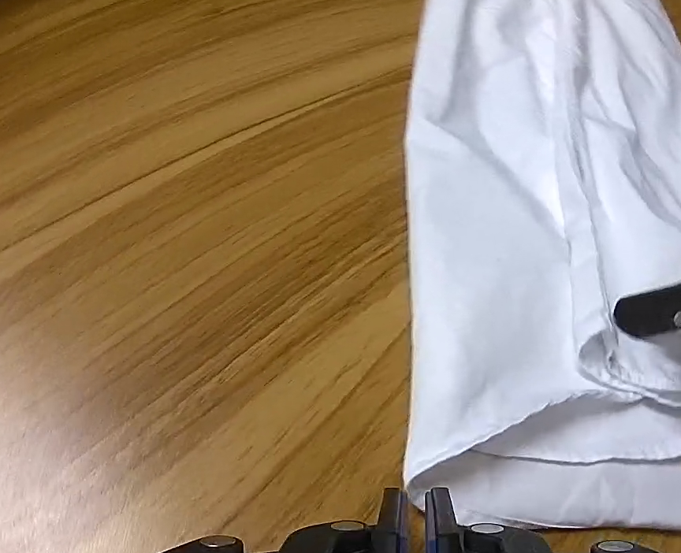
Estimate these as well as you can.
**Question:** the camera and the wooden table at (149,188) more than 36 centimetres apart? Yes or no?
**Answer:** no

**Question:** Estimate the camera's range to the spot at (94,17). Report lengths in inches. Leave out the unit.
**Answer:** 13.3

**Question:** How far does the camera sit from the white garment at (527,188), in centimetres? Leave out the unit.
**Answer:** 27.9

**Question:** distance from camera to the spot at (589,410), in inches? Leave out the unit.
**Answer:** 8.2

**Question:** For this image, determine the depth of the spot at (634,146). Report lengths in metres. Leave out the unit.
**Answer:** 0.318

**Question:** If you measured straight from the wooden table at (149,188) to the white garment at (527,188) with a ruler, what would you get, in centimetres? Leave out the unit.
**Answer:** 17.6

